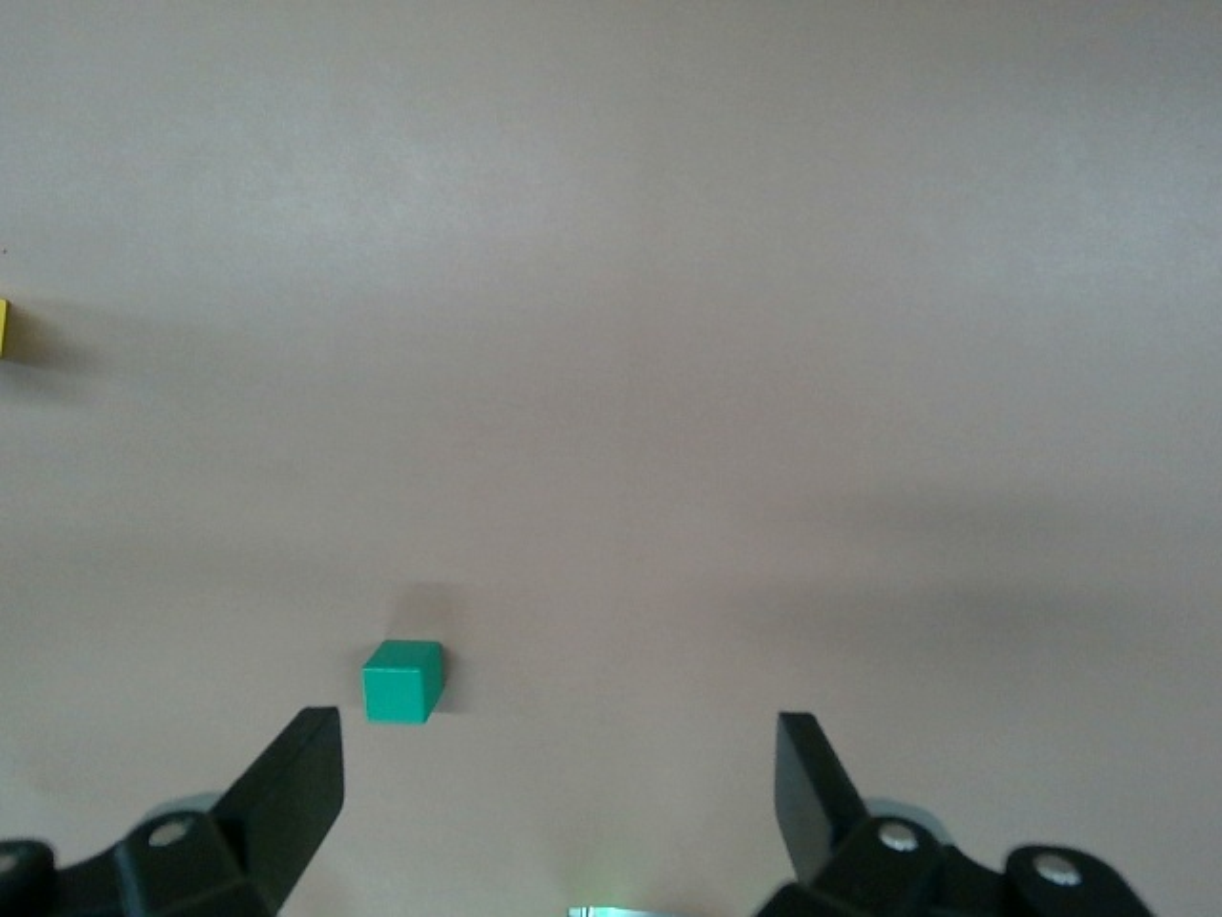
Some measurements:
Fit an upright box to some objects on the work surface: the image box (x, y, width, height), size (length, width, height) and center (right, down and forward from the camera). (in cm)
teal cube: [363, 640, 80, 84], [5.0, 4.9, 5.2], [-16.7, 18.1, 60.3] cm

